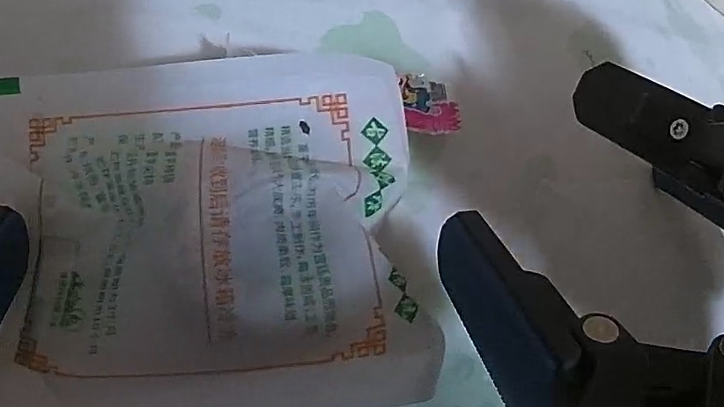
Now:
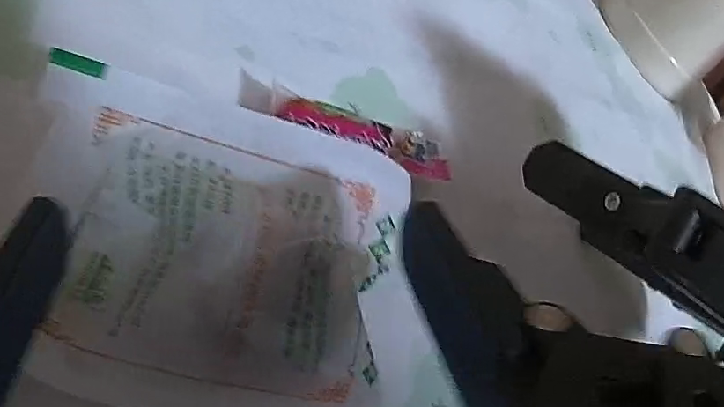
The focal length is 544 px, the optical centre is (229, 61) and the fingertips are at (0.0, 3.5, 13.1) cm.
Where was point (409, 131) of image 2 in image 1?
[408, 75]
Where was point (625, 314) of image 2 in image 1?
[698, 278]
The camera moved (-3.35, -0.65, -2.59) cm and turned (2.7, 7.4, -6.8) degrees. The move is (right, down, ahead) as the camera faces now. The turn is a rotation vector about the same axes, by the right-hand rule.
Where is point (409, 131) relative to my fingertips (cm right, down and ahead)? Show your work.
In image 1: (408, 75)
Lens distortion: small
Without the rotation = (408, 75) rotated by (-2.7, -7.4, 6.8) degrees = (329, 116)
Disparity in x = 329 - 409 = -80 px
Pixels from centre = 329 - 229 = 100 px
Depth = (focal length * move right - pixels from centre * move ahead) / disparity = (544 * (-3.35) - 100 * (-2.59)) / (-80) = (-1822.4 - (-259)) / (-80) = -1563.4 / (-80) = 19.5 cm
Right of the camera: about 6.7 cm
Down from the camera: about 2.6 cm
From the fingertips = (right, down, depth) - fingertips = (6.7, 2.6, 19.5) - (0.0, 3.5, 13.1) = (6.7, -0.9, 6.4) cm
If I closed now, would that point be between the fingertips? no
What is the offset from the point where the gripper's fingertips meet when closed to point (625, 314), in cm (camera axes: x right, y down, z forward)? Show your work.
In image 1: (698, 278)
Lens distortion: too large to triangulate
Depth: about 18.1 cm
Right of the camera: about 18.3 cm
Down from the camera: about 11.7 cm
From the fingertips = (right, down, depth) - fingertips = (18.3, 11.7, 18.1) - (0.0, 3.5, 13.1) = (18.3, 8.2, 5.0) cm
If I closed now, would that point be between the fingertips? no
